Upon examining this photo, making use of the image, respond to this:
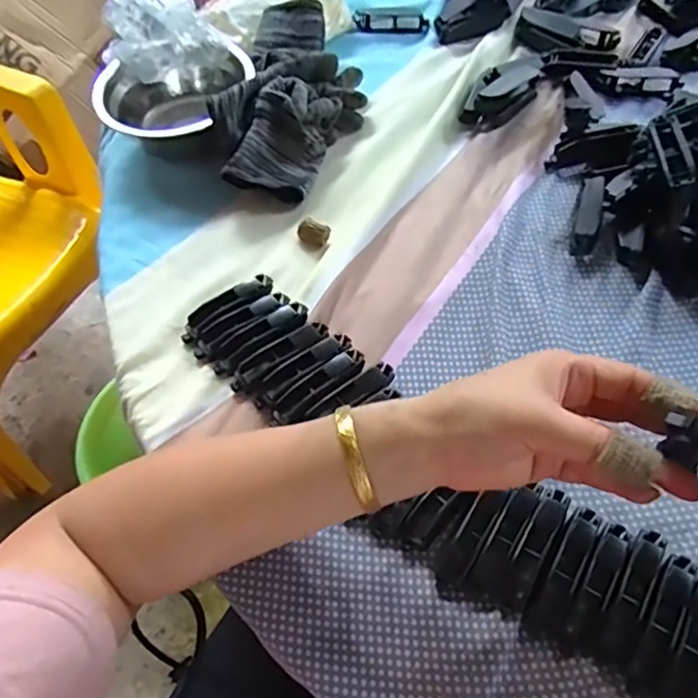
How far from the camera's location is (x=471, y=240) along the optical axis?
1.539ft

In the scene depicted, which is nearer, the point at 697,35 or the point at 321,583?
the point at 321,583

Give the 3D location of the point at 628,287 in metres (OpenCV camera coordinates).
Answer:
(0.207, -0.045, 0.438)

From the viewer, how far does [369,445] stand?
0.950 ft

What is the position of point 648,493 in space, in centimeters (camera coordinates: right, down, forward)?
(13.0, 6.3, 25.3)

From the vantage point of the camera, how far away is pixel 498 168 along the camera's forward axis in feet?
1.677

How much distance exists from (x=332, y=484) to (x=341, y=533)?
7.0cm

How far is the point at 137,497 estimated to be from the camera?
0.308 metres

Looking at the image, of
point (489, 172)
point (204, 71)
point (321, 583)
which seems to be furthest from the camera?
point (204, 71)

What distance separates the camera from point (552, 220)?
47.7 cm

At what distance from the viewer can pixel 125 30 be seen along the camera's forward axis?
559 millimetres

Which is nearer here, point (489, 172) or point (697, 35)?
point (489, 172)

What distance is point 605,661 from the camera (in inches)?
12.04

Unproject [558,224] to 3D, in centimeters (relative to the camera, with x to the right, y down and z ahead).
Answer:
(16.6, -9.8, 47.4)

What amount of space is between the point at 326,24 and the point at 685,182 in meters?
0.387

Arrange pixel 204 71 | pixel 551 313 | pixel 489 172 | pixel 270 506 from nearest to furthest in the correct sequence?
pixel 270 506
pixel 551 313
pixel 489 172
pixel 204 71

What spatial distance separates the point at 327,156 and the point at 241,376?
239 millimetres

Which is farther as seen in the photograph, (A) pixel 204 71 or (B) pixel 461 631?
(A) pixel 204 71

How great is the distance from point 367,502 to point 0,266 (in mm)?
1175

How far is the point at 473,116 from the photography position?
1.807ft

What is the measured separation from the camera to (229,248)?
493 millimetres

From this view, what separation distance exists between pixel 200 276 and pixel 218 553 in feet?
0.777

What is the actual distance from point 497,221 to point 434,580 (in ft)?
0.917
